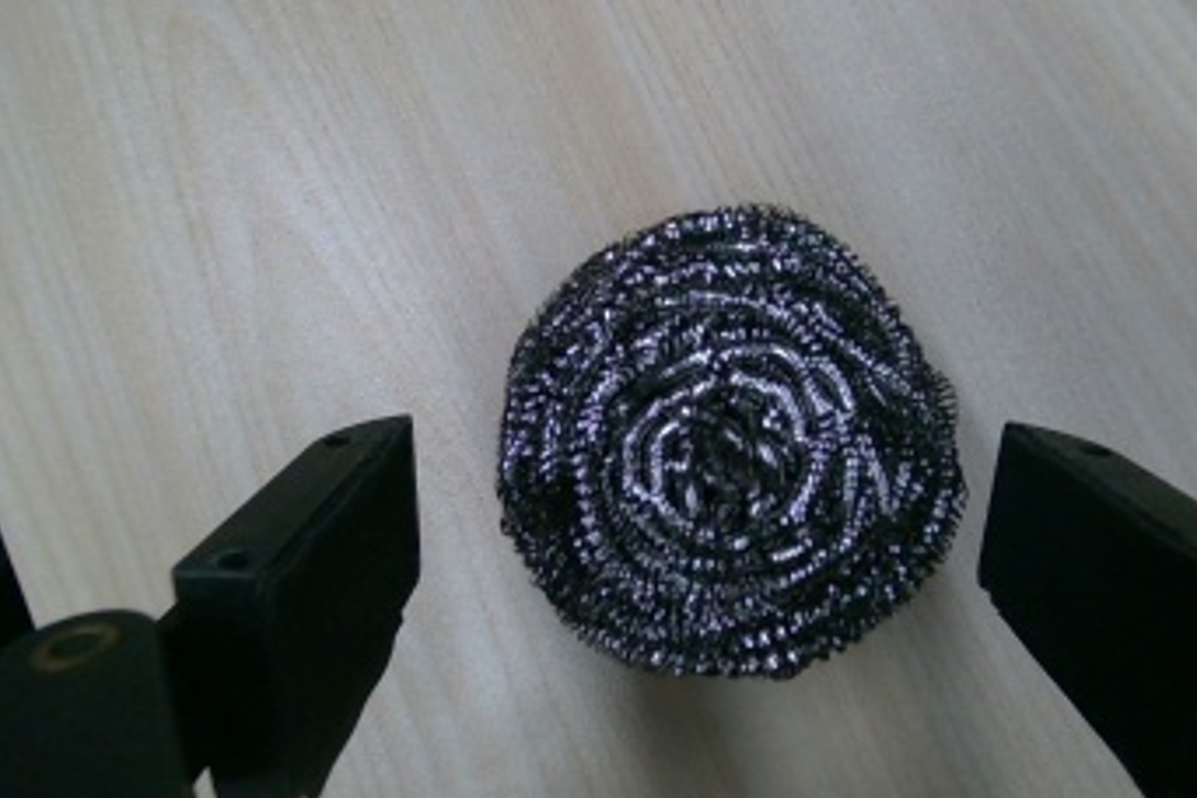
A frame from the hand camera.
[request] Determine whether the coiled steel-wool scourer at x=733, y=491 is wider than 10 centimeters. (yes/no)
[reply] No
